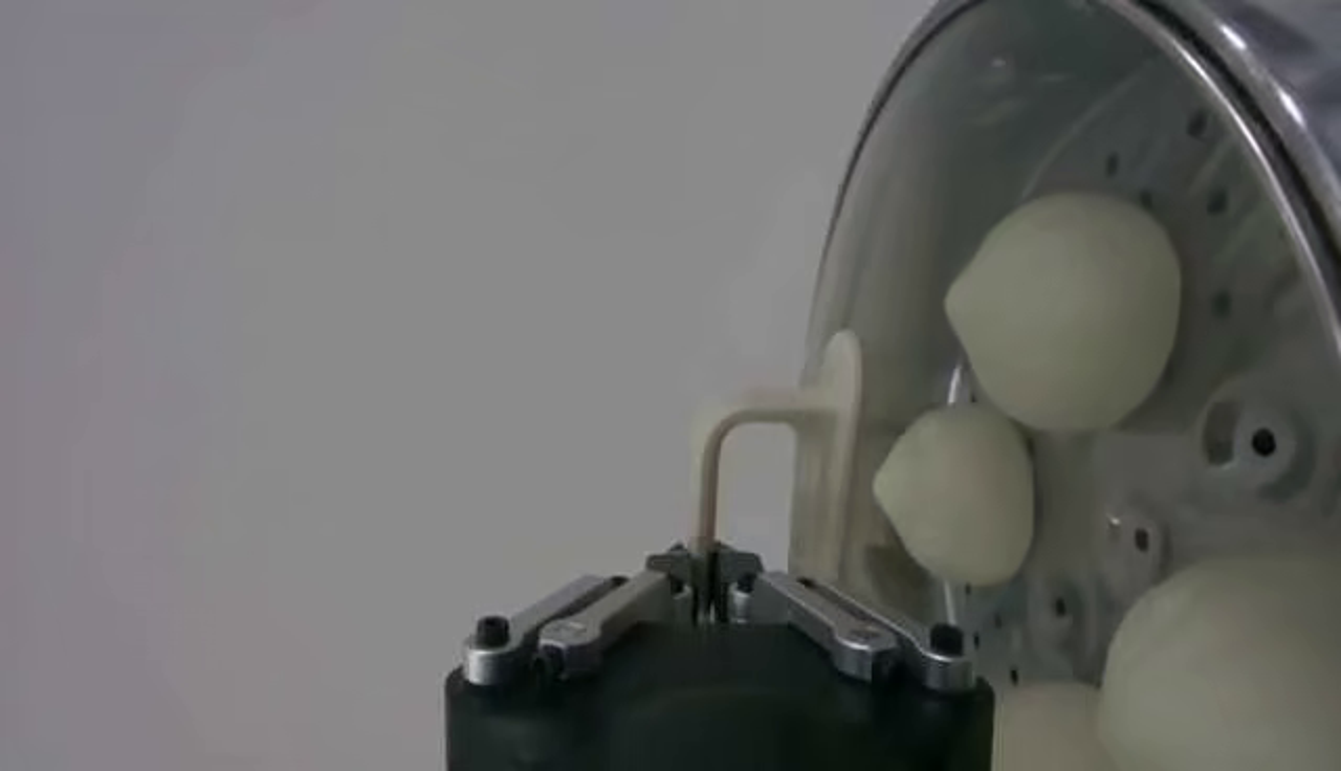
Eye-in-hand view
<question>For this image, determine the depth of the cream-white dough baozi @ 1063,292.</question>
<answer>Approximately 19.7 cm.</answer>
<question>I'd like to know the width of the cream-white dough baozi @ 1063,292.</question>
<answer>Approximately 6.3 cm.</answer>
